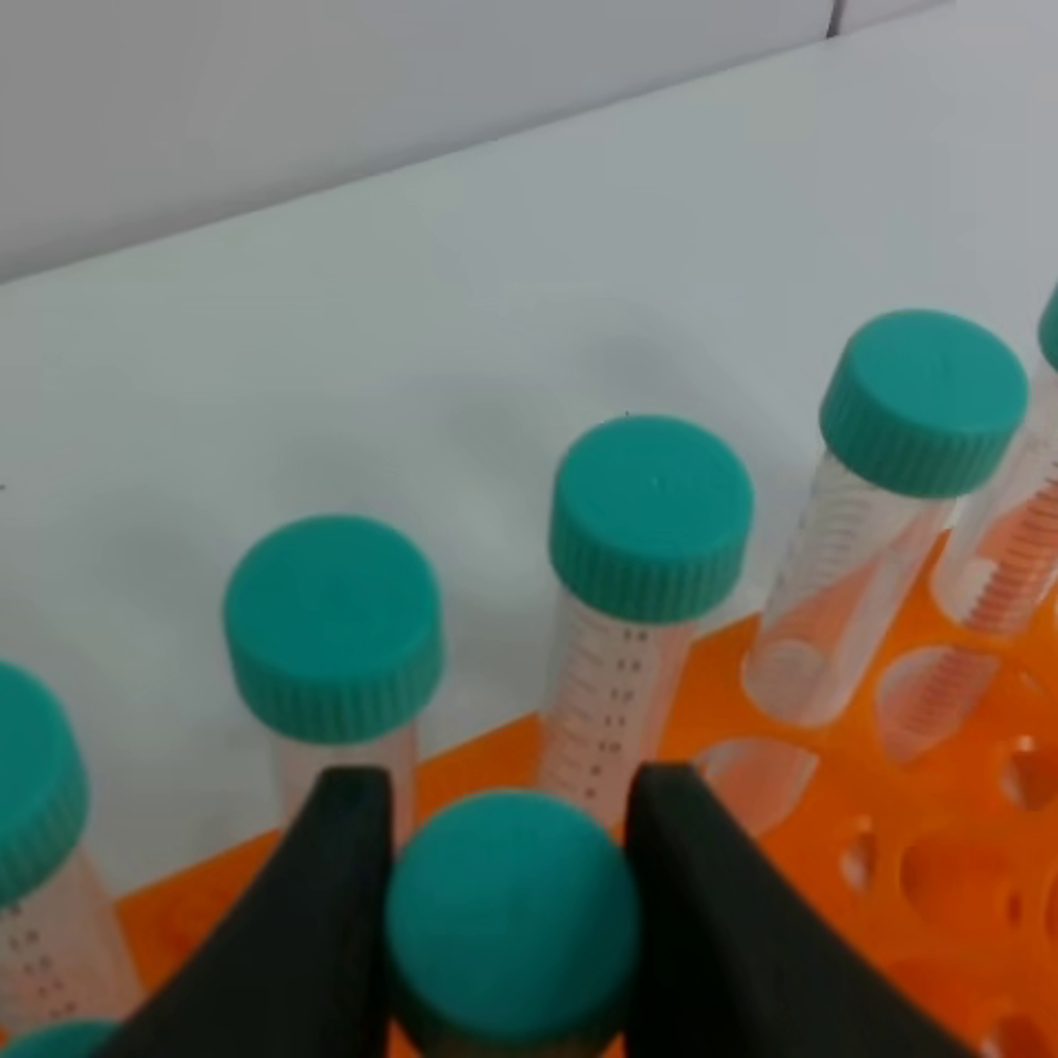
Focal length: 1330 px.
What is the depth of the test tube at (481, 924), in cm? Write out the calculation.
Physical span ≈ 2.0 cm
Opposite edges: (386, 924), (640, 924)
Span in pixels = 640 - 386 = 254 px
Distance = focal length * physical span / span in pixels = 1330 * 2.0 / 254 = 10.5 cm
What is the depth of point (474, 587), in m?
0.287
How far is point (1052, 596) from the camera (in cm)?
21.6
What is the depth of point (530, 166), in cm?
39.1
